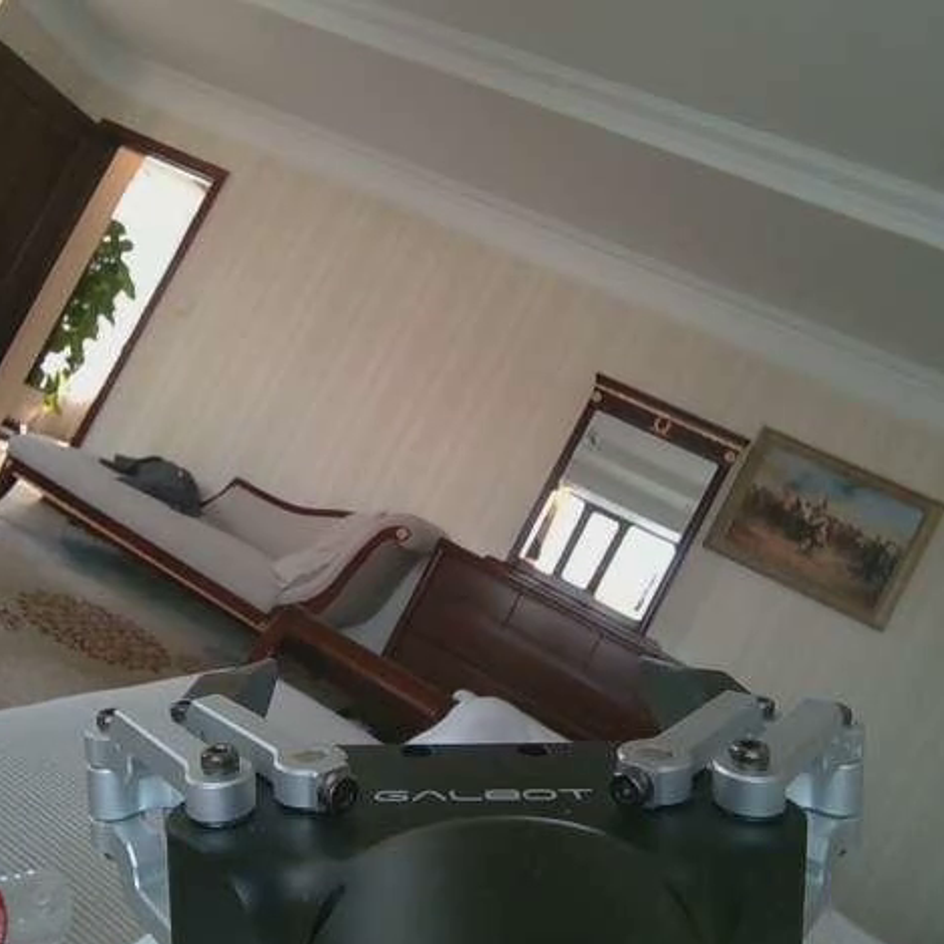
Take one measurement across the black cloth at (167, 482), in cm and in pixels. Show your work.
True size ≈ 46.5 cm
Edges: (116, 456), (200, 500)
Size in the image = √((200 - 116)² + (500 - 456)²) = 95 px
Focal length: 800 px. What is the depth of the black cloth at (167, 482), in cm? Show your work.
Depth = focal length × true size / size in the image = 800 × 46.5 / 95 = 391.6 cm
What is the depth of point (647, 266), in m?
3.724
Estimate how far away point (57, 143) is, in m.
4.346
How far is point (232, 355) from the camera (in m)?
4.158
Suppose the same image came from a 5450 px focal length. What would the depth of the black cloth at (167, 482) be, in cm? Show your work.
Depth = focal length × true size / size in the image = 5450 × 46.5 / 95 = 2667.6 cm
